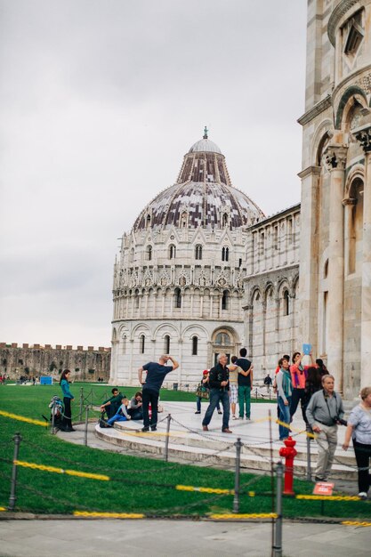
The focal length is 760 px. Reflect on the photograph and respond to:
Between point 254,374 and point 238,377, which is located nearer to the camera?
point 238,377

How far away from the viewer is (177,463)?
1352 centimetres

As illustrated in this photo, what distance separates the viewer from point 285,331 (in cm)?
5850

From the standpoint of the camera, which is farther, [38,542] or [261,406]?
[261,406]

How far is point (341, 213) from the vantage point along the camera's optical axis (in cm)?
1905

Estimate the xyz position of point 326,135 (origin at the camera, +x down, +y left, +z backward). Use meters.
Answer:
(-4.03, -4.00, -21.41)

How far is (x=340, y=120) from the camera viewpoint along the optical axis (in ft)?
63.4

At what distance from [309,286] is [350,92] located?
5630mm

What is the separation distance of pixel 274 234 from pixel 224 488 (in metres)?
52.5

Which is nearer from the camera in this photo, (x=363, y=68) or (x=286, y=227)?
(x=363, y=68)

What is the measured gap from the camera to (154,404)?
16.7m

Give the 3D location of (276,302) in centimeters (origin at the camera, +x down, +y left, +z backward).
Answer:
(193, -715, -5975)

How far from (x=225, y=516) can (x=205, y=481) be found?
2.19 m

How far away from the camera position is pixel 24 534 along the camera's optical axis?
8156 mm

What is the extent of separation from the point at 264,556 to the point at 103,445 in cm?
962

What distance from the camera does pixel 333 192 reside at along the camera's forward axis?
63.2ft

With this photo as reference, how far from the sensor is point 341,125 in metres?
19.3

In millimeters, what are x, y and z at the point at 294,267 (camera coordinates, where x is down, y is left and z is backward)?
(-840, -8266, -57250)

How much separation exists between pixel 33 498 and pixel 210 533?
273 centimetres

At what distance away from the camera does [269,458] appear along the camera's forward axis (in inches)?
519

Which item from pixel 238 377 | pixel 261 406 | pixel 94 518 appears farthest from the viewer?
pixel 261 406

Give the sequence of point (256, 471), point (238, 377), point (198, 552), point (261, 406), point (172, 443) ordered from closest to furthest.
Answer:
point (198, 552) < point (256, 471) < point (172, 443) < point (238, 377) < point (261, 406)

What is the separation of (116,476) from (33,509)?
2588mm
